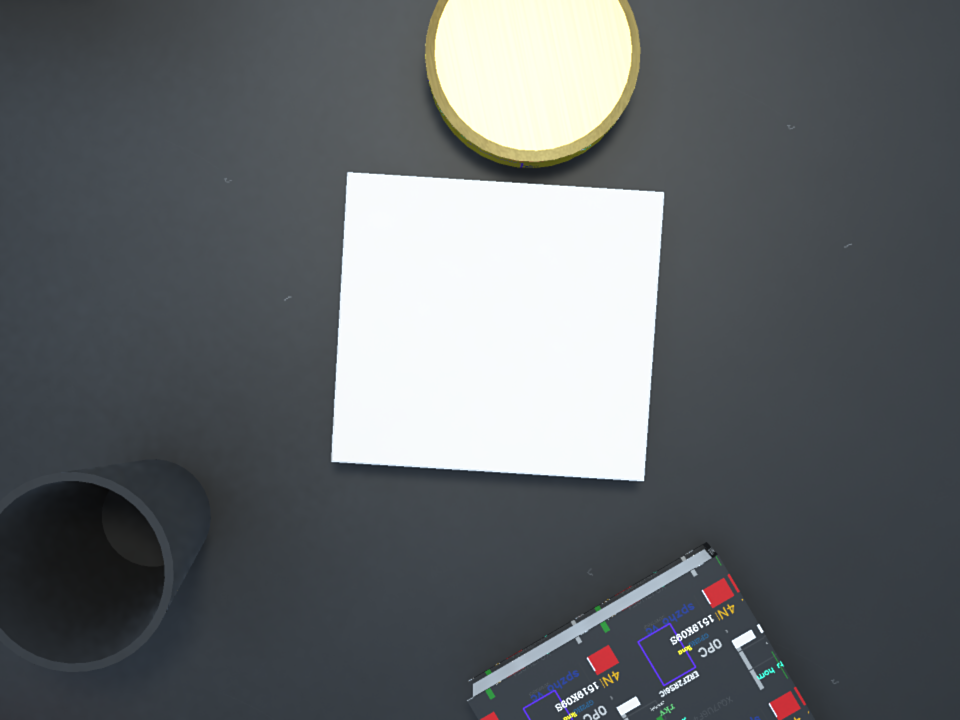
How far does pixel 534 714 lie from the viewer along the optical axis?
518 mm

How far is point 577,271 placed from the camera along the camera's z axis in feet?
1.65

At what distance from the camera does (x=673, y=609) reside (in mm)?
515

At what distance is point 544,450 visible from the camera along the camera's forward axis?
50.8cm

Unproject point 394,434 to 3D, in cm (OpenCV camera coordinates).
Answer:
(-3.4, 3.0, 50.8)

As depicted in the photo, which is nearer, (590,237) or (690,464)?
(590,237)

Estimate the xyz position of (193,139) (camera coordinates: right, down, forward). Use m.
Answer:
(-0.120, -0.093, 0.531)

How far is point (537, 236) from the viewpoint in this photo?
503mm

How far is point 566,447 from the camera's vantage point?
508mm

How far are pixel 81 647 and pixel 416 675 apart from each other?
15.3 cm

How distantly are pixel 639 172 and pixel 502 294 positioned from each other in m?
0.08

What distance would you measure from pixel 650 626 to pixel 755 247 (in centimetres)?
16.4

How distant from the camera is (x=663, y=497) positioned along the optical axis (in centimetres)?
53.9

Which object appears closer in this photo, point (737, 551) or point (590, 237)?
point (590, 237)

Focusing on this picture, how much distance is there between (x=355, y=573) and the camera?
21.31 inches

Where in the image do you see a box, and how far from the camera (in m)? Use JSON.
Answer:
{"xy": [496, 326], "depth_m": 0.505}

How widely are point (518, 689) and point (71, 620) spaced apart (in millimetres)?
179
